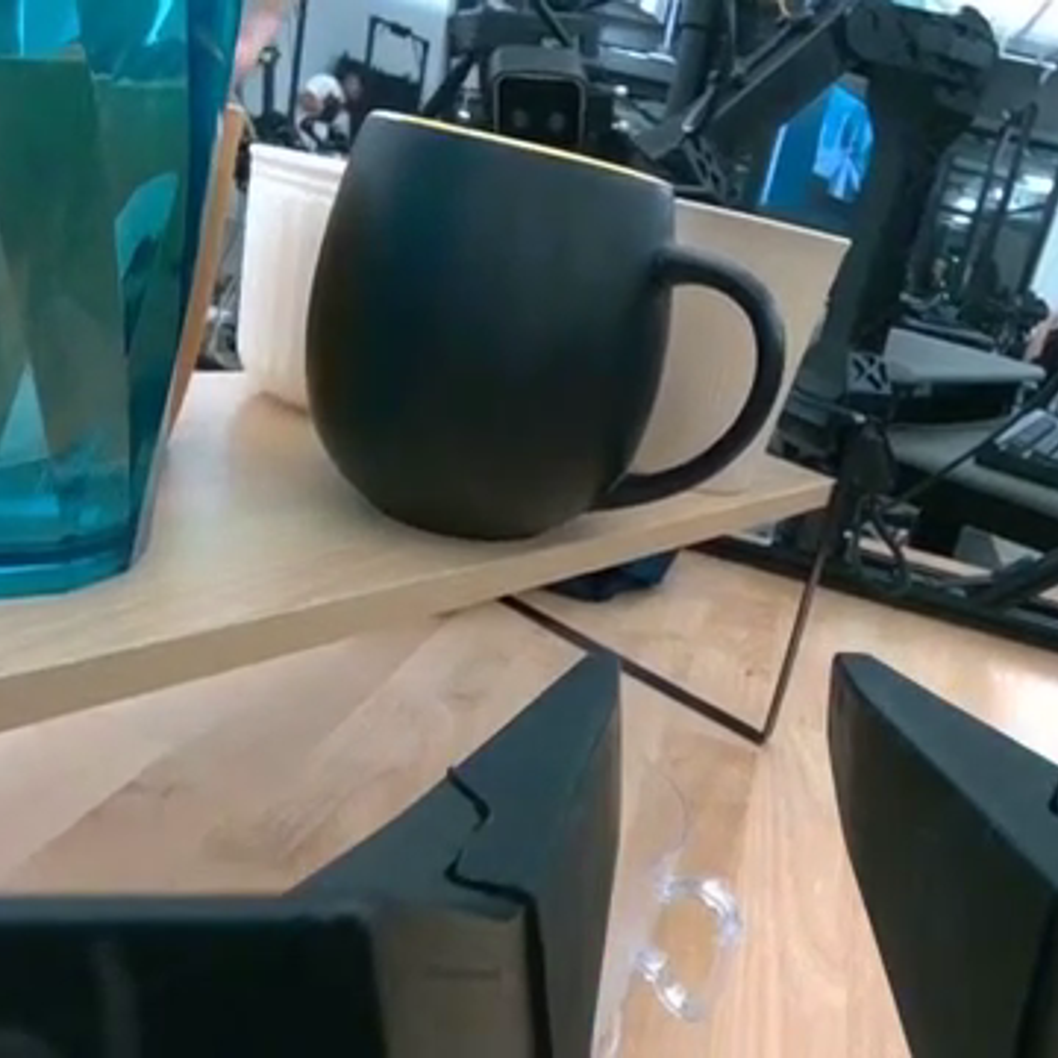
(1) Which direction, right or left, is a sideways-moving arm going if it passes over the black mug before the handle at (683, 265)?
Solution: right
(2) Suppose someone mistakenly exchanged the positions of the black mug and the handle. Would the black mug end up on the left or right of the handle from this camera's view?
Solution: right
